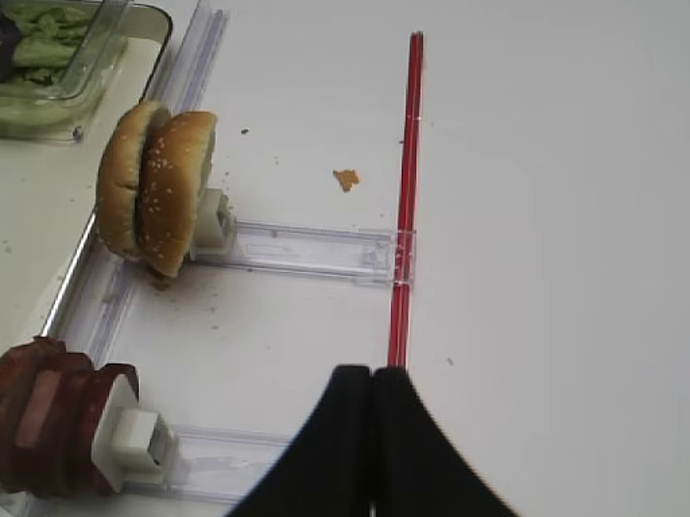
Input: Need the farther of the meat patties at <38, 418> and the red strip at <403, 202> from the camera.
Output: The red strip
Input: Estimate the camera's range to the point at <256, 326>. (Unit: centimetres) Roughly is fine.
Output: 38 cm
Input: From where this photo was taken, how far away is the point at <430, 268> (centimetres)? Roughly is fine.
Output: 41 cm
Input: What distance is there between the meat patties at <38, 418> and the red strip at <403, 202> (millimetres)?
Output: 247 mm
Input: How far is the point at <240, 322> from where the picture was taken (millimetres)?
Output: 383 mm
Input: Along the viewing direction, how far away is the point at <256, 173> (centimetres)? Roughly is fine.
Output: 45 cm
